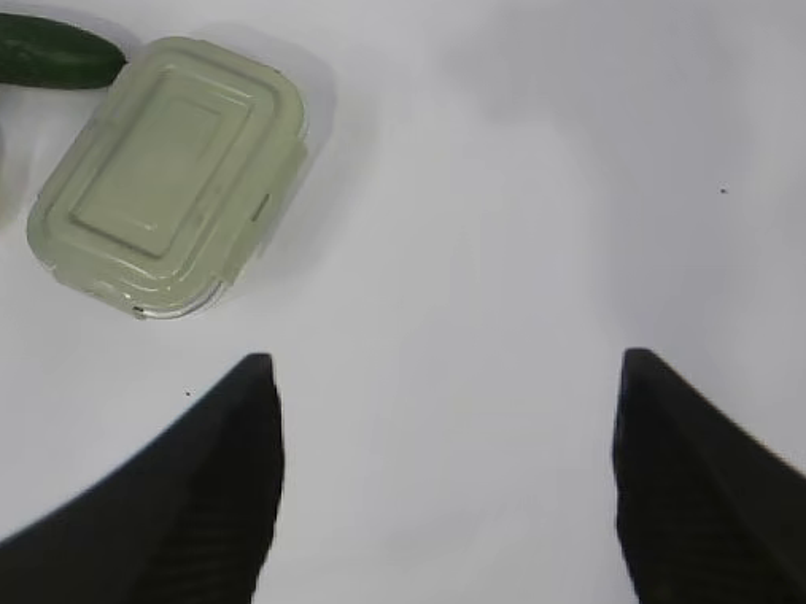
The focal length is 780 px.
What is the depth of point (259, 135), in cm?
40.0
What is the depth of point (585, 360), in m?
0.420
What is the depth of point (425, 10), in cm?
49.1
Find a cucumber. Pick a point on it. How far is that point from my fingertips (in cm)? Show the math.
Where the fingertips would meet: pixel (446, 404), depth ≈ 12.1 cm
Cucumber: pixel (7, 48), depth ≈ 44.5 cm
Ahead = object depth − fingertip depth = 44.5 − 12.1 = 32.4 cm
Right of the fingertips ≈ -25.1 cm
Down from the fingertips ≈ -13.4 cm
Total distance = √(ahead² + right² + down²) = √(32.4² + (-25.1)² + (-13.4)²) = 43.1 cm
